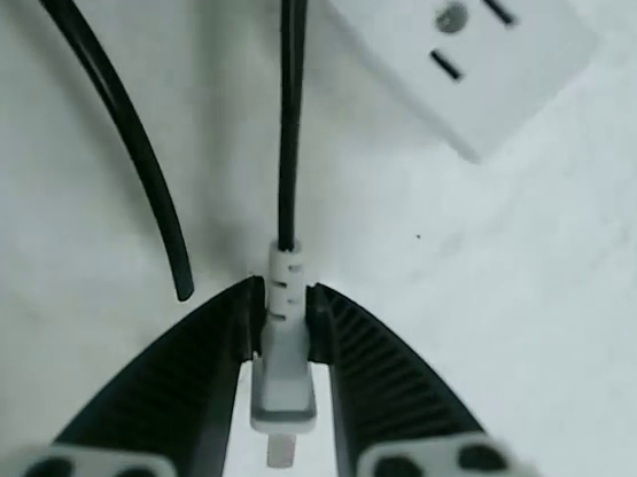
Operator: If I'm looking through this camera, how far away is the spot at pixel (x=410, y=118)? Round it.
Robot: ~12 cm.
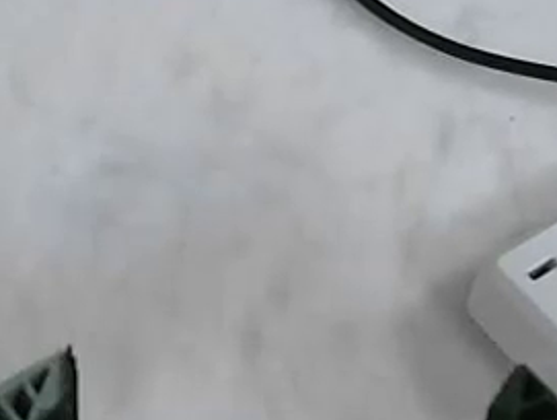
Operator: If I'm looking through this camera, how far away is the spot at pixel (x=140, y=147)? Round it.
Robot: ~19 cm.
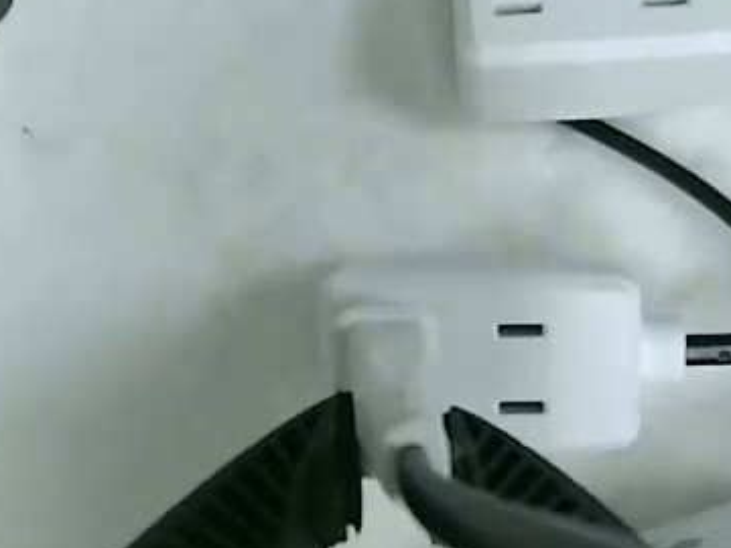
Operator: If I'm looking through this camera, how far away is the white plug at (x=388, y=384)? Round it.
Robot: ~13 cm.
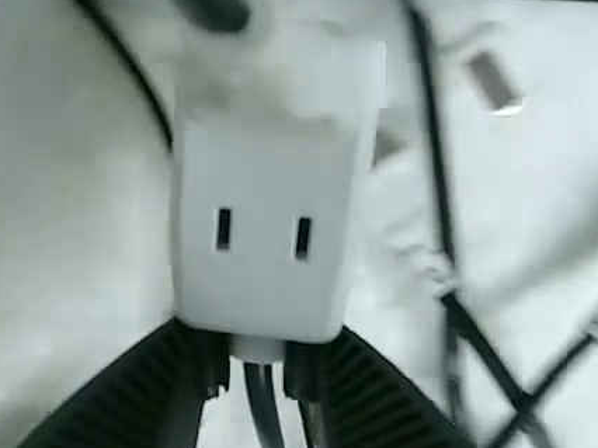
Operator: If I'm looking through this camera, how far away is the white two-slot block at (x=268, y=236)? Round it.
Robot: ~11 cm.
